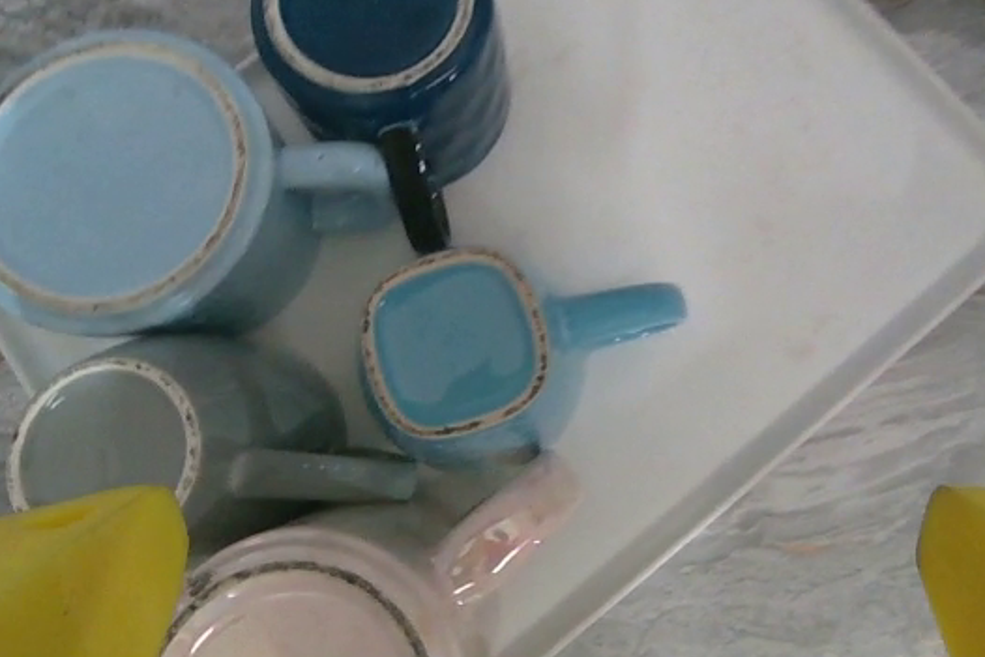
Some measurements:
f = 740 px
Which way would a fan aimed from the teal mug at (229, 423) at the pale blue mug at (470, 352) push the air, right or left as seen by the camera?
a: left b: right
b
Sweeping your gaze up the frame from its lower edge, which would you notice first, the pale blue mug at (470, 352) or the dark blue mug at (375, 25)?
a: the dark blue mug b: the pale blue mug
b
Sliding the teal mug at (229, 423) straight sideways in the image until it meets the pale blue mug at (470, 352), which direction would it travel: right or left?
a: left b: right
b
